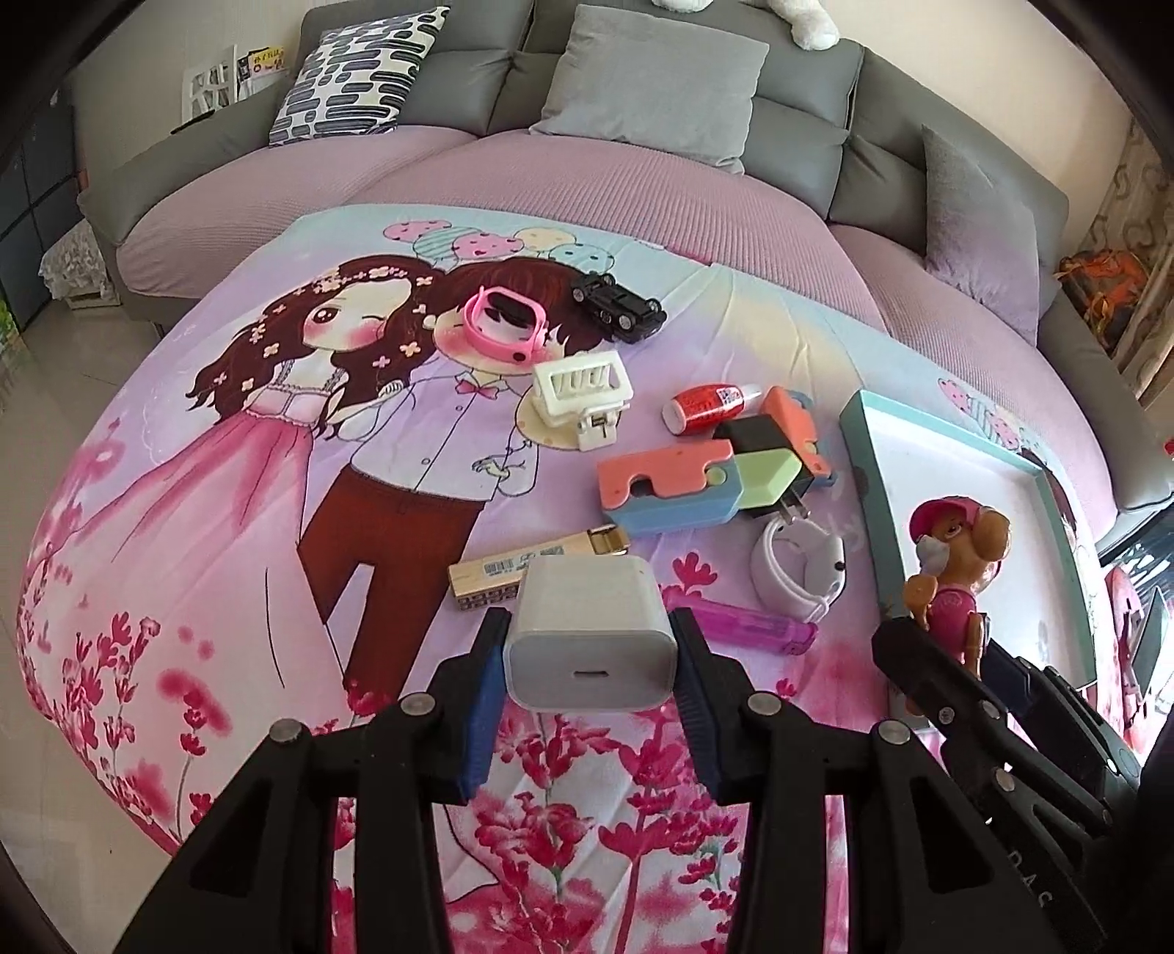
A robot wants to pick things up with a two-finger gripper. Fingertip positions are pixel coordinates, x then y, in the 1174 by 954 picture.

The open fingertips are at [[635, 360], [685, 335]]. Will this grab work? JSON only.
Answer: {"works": false, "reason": "slips"}

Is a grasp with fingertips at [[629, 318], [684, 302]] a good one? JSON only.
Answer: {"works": false, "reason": "finger_hits_object"}

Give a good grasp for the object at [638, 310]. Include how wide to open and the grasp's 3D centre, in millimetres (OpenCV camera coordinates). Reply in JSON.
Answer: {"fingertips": [[609, 346], [670, 323]], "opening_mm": 61, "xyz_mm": [39, -118, 294]}

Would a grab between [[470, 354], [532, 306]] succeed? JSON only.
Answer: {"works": true}

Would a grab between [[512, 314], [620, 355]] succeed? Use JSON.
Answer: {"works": false, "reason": "finger_hits_object"}

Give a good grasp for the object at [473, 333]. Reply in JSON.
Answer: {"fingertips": [[447, 321], [565, 329]]}

